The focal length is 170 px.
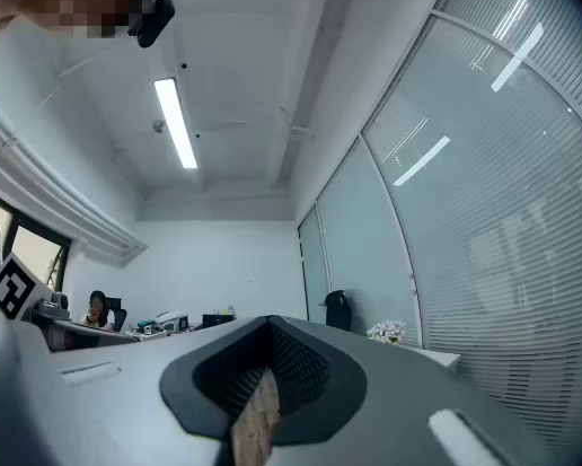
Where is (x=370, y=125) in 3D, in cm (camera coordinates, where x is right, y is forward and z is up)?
(68.5, 124.8, 89.2)

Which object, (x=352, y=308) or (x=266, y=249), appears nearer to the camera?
(x=352, y=308)

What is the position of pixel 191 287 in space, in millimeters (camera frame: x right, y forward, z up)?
(-1588, 2384, -881)

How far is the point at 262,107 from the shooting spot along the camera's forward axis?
2063 millimetres

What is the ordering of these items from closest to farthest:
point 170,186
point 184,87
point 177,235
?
point 184,87 < point 177,235 < point 170,186

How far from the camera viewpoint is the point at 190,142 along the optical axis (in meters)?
1.674

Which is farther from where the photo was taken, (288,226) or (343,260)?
(288,226)

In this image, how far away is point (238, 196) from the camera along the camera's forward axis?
3.252 metres

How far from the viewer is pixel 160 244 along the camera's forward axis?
248.4 cm

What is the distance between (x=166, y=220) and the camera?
106.52 inches

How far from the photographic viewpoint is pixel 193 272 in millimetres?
2479

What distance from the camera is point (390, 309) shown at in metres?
1.094

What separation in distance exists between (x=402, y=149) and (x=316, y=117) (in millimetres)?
1654

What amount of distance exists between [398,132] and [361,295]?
1.310 m

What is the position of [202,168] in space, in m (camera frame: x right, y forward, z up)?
(-1.660, 2.854, 1.236)

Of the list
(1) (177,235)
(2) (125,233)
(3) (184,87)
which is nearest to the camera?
(3) (184,87)

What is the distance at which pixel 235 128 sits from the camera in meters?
2.216

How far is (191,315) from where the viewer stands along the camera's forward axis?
2.225 m

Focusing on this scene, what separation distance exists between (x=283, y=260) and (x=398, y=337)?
229.2cm

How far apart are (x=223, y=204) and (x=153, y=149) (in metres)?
1.602

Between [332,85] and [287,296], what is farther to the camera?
[287,296]

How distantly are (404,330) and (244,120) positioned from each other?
291.6 cm

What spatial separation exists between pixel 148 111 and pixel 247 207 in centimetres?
230.7
